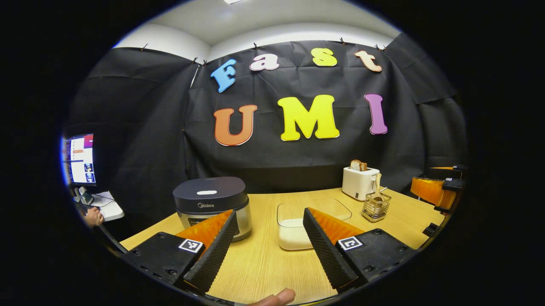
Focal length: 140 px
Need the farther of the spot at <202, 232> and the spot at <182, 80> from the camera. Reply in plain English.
Looking at the spot at <202, 232> and the spot at <182, 80>, the one further back is the spot at <182, 80>.
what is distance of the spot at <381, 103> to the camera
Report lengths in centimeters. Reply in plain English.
The distance between the lens and the spot at <381, 103> is 53.9 centimetres.
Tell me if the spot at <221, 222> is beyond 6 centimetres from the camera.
Yep
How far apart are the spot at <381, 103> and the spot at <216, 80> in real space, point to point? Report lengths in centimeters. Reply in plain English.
The 3D distance between the spot at <381, 103> and the spot at <216, 80> comes to 117.0 centimetres.
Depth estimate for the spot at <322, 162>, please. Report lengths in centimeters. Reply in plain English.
From the viewpoint of this photo, the spot at <322, 162> is 69.0 centimetres away.
